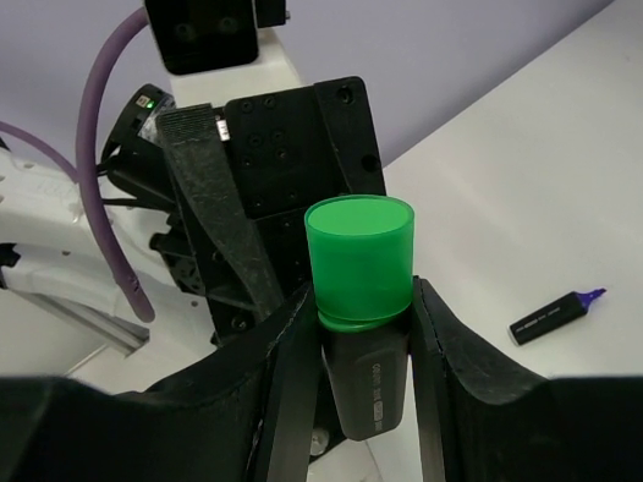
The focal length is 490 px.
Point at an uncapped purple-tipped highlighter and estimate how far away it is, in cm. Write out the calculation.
Location: (556, 316)
Edges: (514, 337), (605, 289)
Apparent size = sqrt((605 - 514)^2 + (337 - 289)^2) = 103 px
Actual size ≈ 10.0 cm
Depth = focal length * actual size / apparent size = 490 * 10.0 / 103 = 47.6 cm
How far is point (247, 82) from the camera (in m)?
0.20
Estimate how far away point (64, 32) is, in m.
0.54
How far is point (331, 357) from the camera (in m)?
0.13
